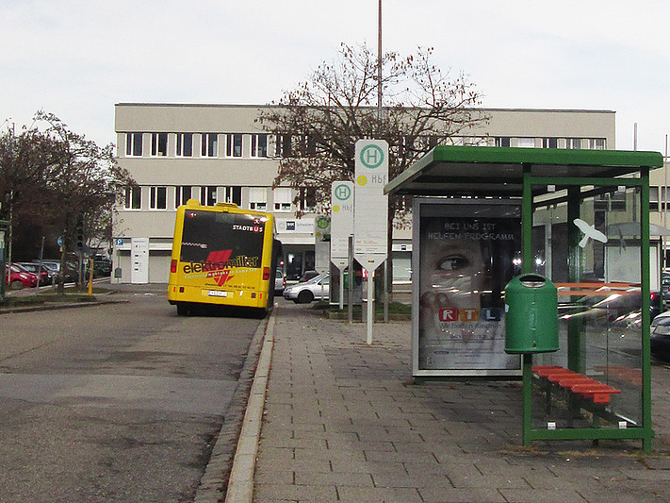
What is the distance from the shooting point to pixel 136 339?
16.2 m

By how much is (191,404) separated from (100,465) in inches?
108

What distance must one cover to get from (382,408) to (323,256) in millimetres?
26267

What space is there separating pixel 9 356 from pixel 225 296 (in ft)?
34.5

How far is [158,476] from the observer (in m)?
5.86

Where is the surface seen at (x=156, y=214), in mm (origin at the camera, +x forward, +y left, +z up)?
(59782, 12499, 2580)

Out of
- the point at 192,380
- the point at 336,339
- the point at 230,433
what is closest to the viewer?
the point at 230,433

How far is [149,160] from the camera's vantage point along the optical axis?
59.6m

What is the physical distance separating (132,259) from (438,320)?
52.5 metres

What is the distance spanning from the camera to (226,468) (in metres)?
5.99

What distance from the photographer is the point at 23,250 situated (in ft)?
228

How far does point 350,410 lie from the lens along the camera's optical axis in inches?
325

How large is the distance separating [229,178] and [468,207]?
167 ft

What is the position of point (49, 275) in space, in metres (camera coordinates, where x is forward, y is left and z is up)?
(52.03, 17.43, -1.44)

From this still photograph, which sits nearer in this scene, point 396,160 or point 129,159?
point 396,160

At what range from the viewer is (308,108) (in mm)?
27067

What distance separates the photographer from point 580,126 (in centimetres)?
6160

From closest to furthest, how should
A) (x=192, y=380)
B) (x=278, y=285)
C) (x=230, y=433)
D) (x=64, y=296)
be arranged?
(x=230, y=433), (x=192, y=380), (x=64, y=296), (x=278, y=285)

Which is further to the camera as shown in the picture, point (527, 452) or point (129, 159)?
point (129, 159)

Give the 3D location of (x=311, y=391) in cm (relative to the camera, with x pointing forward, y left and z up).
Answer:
(948, 26, -155)

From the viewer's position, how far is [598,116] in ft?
203

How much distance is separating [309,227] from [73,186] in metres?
25.7

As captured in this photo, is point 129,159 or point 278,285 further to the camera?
point 129,159
